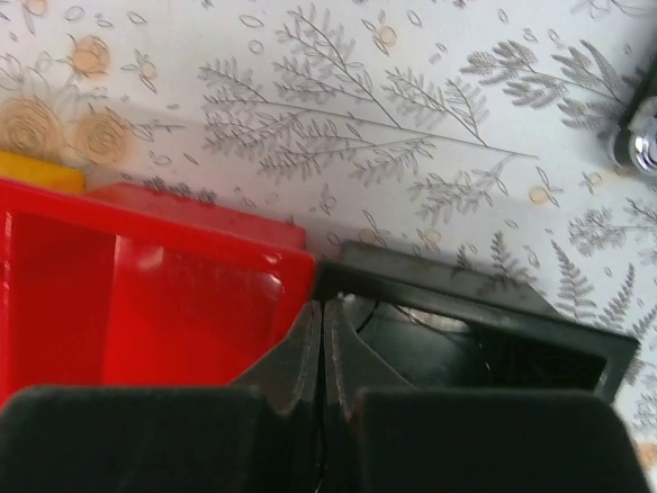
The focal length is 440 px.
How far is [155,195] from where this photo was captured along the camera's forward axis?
0.221 meters

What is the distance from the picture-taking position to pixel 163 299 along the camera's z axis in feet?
0.807

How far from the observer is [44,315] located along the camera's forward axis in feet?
0.624

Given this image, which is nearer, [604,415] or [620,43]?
[604,415]

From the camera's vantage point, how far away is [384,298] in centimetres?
15.7

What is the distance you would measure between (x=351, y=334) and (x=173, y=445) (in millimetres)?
80

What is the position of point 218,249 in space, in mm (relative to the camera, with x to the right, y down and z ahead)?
(-39, 1, 157)

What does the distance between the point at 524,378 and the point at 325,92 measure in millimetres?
168

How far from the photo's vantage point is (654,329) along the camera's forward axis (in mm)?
236

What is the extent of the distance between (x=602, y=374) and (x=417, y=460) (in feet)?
0.533

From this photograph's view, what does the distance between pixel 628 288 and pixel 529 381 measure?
0.079 meters

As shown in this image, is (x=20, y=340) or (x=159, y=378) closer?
(x=20, y=340)

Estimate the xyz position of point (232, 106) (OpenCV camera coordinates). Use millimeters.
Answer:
(-48, -69, 219)

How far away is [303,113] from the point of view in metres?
0.218

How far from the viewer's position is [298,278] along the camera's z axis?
0.517ft

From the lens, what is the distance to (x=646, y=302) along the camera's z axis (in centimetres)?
23.2

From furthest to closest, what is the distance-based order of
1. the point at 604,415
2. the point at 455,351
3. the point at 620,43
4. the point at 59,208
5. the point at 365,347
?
the point at 455,351
the point at 620,43
the point at 59,208
the point at 365,347
the point at 604,415

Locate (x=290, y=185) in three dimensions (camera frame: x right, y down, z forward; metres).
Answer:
(-0.019, -0.031, 0.228)

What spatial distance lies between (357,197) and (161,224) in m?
0.104

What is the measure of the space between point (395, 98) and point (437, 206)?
5.7 cm

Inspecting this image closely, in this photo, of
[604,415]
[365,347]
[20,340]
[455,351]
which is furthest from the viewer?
[455,351]

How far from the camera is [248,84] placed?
216mm

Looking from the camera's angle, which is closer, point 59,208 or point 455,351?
point 59,208
